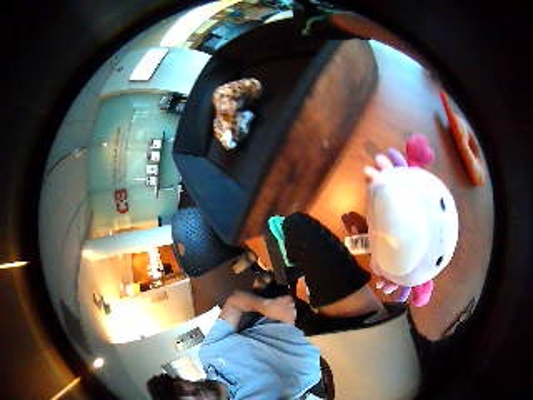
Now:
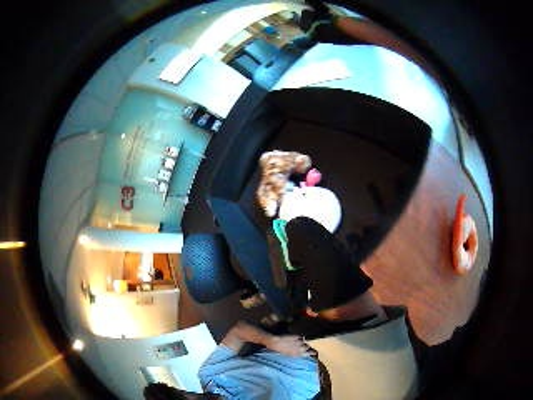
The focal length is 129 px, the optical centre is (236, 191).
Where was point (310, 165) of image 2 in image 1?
[261, 88]
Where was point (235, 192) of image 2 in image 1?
[202, 147]
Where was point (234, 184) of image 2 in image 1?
[199, 140]
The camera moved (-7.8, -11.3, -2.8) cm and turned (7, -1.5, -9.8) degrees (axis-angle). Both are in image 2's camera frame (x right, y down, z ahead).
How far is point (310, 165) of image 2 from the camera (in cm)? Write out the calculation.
In image 1: (261, 88)
Lens distortion: too large to triangulate
Depth ≈ 26.5 cm
